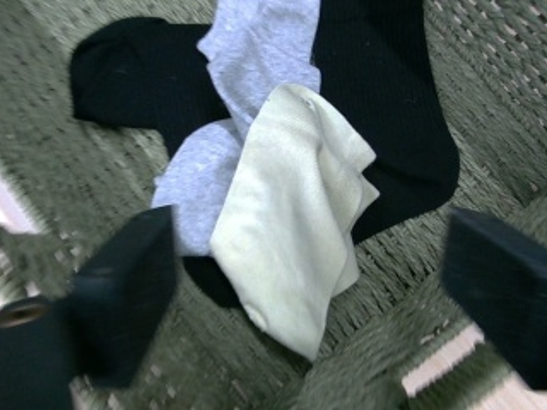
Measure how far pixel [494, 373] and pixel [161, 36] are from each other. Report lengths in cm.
24.6 cm
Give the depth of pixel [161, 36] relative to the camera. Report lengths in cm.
23.6 cm
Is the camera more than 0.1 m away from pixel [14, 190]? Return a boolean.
True
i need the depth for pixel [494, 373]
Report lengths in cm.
12.0 cm
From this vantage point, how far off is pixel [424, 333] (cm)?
17.1 cm
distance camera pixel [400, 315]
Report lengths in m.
0.209 m
